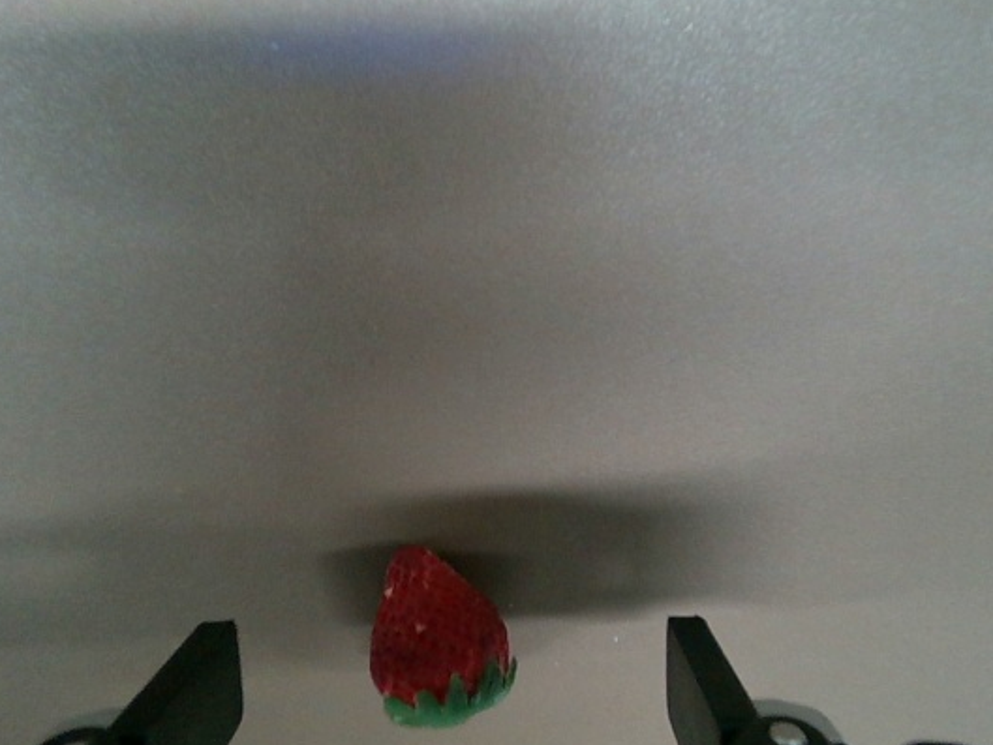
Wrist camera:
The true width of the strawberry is 1.1 inches.
